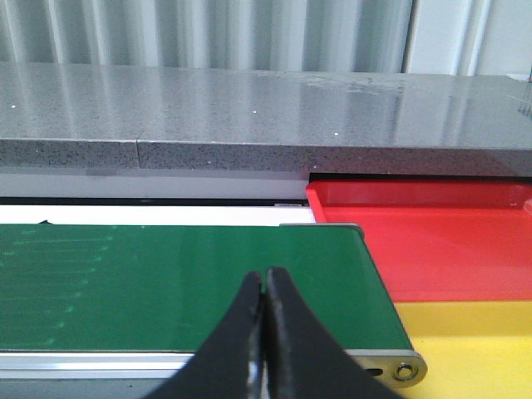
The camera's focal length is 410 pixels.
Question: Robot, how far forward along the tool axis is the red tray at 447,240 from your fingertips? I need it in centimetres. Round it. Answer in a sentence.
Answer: The remaining forward travel before the fingers are even with the red tray at 447,240 is 34 cm.

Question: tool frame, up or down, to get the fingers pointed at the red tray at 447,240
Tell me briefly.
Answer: It's down in the gripper's frame.

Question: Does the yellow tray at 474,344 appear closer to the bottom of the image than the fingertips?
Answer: Yes.

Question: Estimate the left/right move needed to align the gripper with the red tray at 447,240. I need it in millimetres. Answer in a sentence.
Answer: The side-to-side move that centers the gripper on the red tray at 447,240 is 213 mm right.

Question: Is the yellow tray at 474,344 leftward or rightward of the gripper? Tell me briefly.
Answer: The yellow tray at 474,344 lies to the gripper's right.

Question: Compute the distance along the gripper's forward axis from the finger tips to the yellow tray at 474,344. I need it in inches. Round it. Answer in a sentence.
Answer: Projected onto the approach axis, the distance from the fingertips to the yellow tray at 474,344 comes to 7 in.

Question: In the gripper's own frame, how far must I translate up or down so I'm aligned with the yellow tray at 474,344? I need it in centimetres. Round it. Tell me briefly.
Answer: The gripper should go 17 cm down.

